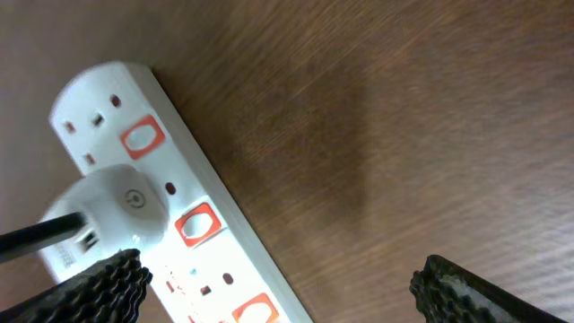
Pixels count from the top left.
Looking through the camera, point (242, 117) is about 16.4 cm away.
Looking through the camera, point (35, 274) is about 26.6 cm away.
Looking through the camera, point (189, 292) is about 16.3 cm away.
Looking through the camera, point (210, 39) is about 16.4 cm away.
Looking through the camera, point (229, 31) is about 15.9 cm away.
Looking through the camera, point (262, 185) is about 16.6 cm away.
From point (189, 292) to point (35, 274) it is 20.6 cm.
